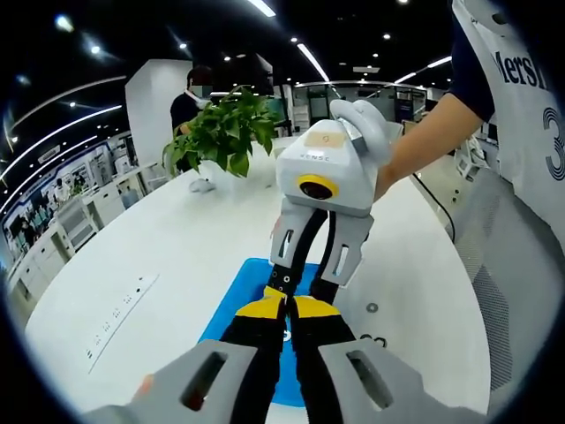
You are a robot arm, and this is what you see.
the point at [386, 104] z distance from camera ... 441 cm
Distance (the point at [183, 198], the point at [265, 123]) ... 42 cm
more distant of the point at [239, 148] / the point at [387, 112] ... The point at [387, 112]
